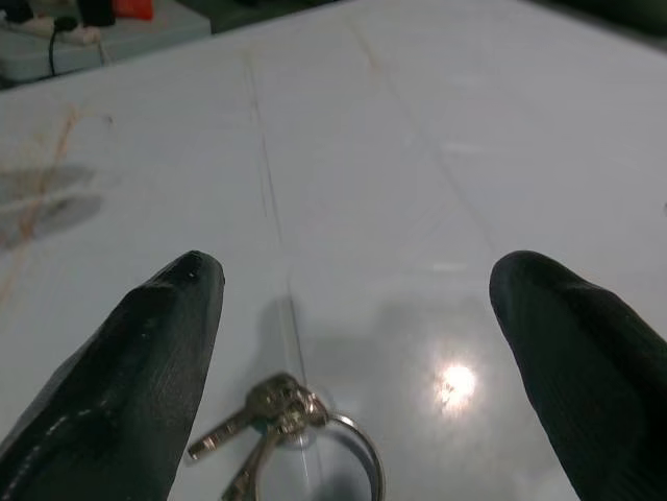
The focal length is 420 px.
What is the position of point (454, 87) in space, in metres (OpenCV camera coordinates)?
(0.099, -0.129, 0.345)

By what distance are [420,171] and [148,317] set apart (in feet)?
0.689

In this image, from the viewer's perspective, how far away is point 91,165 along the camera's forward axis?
215 millimetres

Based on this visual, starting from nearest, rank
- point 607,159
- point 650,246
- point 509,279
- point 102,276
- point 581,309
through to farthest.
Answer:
point 581,309 → point 509,279 → point 102,276 → point 650,246 → point 607,159

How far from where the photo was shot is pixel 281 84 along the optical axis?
1.005 ft

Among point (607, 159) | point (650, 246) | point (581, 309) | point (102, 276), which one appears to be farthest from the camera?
point (607, 159)

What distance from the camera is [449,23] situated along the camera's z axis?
0.462m

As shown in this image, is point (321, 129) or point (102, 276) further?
point (321, 129)

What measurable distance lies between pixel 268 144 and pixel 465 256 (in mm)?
129

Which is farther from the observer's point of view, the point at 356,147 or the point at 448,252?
the point at 356,147

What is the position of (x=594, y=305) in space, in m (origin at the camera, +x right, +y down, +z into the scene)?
(0.045, 0.010, 0.072)

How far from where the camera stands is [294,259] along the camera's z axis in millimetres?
191

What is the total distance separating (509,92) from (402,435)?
1.025ft

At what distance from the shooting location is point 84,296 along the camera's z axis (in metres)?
0.164

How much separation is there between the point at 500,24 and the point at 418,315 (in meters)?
0.450

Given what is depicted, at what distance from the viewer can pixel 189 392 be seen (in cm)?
7.9

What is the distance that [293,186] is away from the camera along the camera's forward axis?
0.227 m

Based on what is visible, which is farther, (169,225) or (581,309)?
(169,225)

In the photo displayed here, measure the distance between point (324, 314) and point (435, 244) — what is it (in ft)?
0.238

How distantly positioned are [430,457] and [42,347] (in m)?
0.139

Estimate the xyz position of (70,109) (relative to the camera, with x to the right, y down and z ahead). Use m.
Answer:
(-0.154, -0.080, 0.247)

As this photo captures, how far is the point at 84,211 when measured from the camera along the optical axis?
194mm

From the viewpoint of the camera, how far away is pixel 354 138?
0.269 metres
